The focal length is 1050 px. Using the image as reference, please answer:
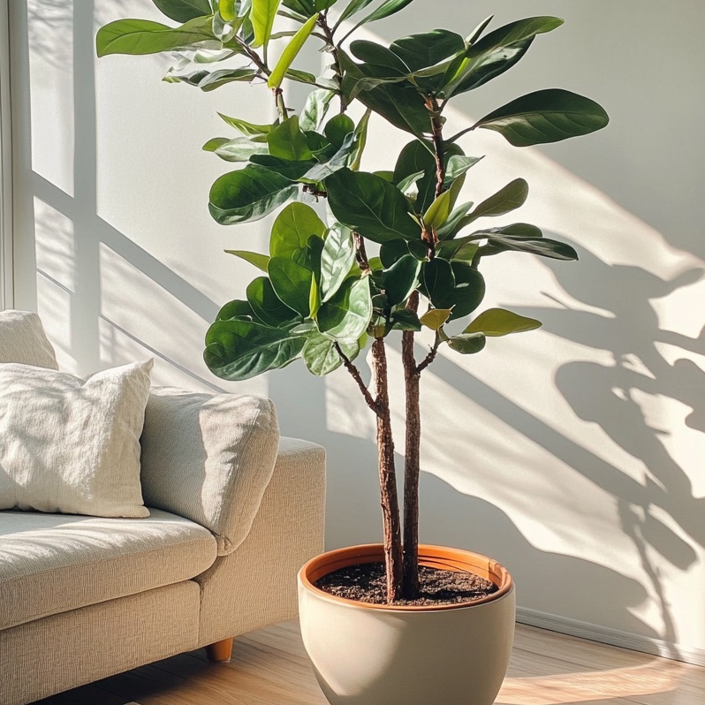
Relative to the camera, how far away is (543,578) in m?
2.90

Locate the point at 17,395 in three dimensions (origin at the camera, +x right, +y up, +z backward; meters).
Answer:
(-0.86, -0.11, -2.67)

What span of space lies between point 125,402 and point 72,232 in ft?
4.83

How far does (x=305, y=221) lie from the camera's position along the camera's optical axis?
2.07 meters

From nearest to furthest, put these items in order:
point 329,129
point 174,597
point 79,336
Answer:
1. point 329,129
2. point 174,597
3. point 79,336

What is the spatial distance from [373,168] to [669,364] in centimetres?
104

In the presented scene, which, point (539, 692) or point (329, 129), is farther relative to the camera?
point (539, 692)

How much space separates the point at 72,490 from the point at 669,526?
1.48 meters

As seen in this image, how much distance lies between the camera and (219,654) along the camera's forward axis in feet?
8.61

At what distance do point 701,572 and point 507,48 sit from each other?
142 centimetres

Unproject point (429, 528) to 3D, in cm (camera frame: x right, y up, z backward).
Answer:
(22, -51, -309)

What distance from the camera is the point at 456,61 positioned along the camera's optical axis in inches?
77.1

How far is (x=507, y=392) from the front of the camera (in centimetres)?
292

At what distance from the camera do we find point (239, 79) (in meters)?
2.16

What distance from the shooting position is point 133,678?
99.9 inches

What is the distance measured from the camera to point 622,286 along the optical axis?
2.71 metres

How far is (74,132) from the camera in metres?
3.83

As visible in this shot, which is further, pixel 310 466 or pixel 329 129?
pixel 310 466

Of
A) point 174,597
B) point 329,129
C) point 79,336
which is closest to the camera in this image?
point 329,129

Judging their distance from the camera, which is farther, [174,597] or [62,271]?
[62,271]

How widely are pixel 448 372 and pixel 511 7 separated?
1.02 m

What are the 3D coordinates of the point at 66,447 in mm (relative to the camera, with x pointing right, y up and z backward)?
(-691, -230, -2541)

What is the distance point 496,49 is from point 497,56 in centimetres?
2
